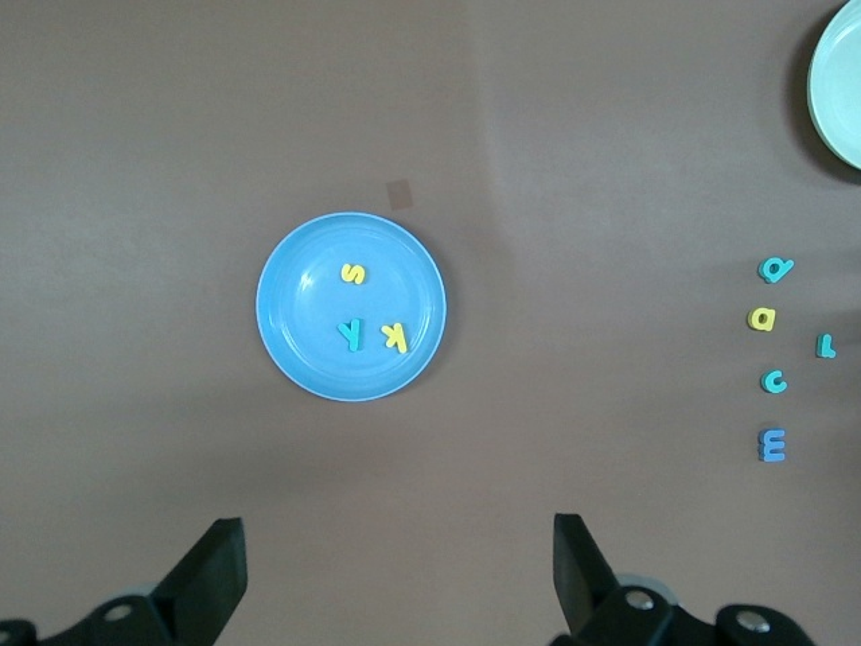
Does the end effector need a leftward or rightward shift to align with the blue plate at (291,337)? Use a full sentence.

The blue plate at (291,337) lies to the gripper's left.

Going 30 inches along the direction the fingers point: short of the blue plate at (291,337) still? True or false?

false

